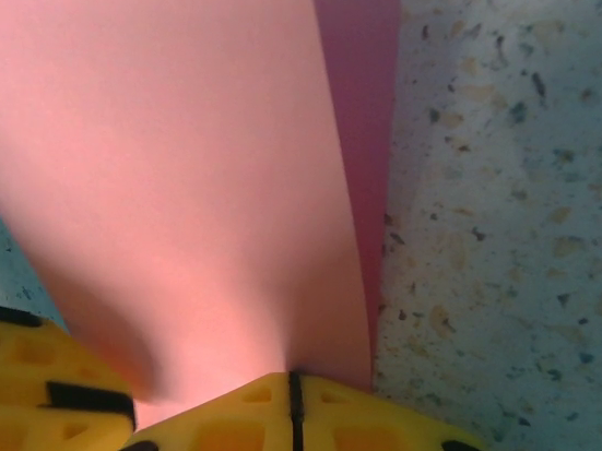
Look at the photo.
Operator: Please tell me the depth of the point at (278, 178) as seen from the camera. No need to be exact.
Robot: approximately 8 cm
Operator: Report the depth difference of the point at (183, 387) with respect to the point at (385, 213). No need to be exact.
Robot: approximately 4 cm
Operator: The point at (278, 178) and the point at (197, 210): distance? No need to be exact.
Robot: approximately 2 cm
Operator: How far from the camera would you say the point at (122, 141) is? No need to be exact.
Robot: approximately 9 cm
Operator: Calculate the distance from the point at (341, 442) to the point at (183, 387). No need to be exact.
Robot: approximately 6 cm
Operator: Could you estimate how far the point at (341, 442) is from the camera? No need to be exact.
Robot: approximately 7 cm
Operator: From the camera, how far is the point at (197, 210)? No need to be exact.
Robot: approximately 9 cm
Operator: Is the point at (251, 250) less than 20 cm out from the lens? Write 1 for yes and 0 for no.
Robot: 1
